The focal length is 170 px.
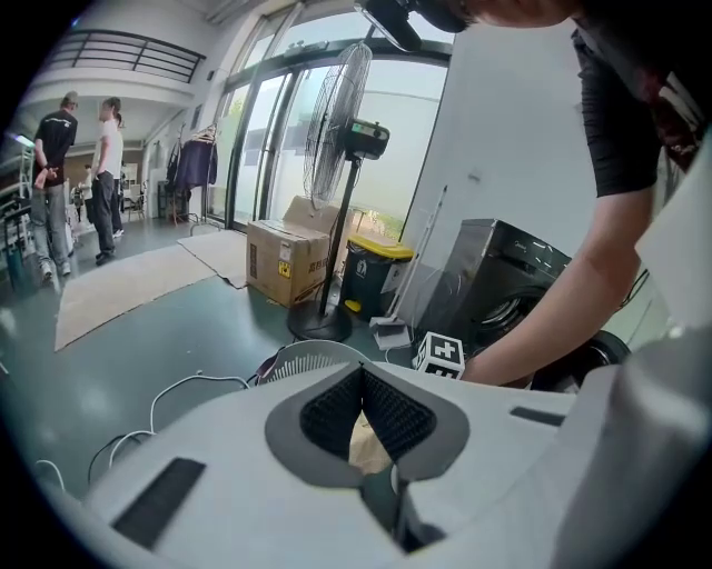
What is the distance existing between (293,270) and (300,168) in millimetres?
1368

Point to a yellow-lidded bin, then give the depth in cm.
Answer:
(373, 279), 104.8 cm

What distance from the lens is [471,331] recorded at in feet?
1.847

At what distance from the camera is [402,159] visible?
4.183ft

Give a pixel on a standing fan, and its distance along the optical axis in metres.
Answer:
(335, 168), 0.667 metres

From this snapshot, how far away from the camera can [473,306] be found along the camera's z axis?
0.531 metres

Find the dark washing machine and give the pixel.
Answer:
(512, 301)

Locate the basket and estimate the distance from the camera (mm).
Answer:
(302,361), 497 mm

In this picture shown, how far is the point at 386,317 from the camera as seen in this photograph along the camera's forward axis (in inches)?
44.42

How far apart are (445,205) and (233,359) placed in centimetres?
156.5

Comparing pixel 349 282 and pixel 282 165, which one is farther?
pixel 282 165

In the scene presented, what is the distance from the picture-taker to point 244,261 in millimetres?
1426

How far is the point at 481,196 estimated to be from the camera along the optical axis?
959 millimetres

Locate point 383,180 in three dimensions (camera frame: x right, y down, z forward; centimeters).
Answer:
(22.6, -91.7, 138.8)

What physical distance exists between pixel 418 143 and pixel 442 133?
0.342m

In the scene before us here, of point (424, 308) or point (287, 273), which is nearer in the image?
point (287, 273)

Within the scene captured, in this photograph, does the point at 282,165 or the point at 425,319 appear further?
the point at 282,165

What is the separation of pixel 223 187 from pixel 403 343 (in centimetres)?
326.1

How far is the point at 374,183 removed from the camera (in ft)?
4.672

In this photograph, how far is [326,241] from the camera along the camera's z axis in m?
1.149

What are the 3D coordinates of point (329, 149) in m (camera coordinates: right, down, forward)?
(-0.124, -0.573, 0.615)

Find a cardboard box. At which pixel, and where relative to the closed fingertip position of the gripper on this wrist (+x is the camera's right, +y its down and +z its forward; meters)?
(284,261), offset (-0.442, -0.167, 0.826)
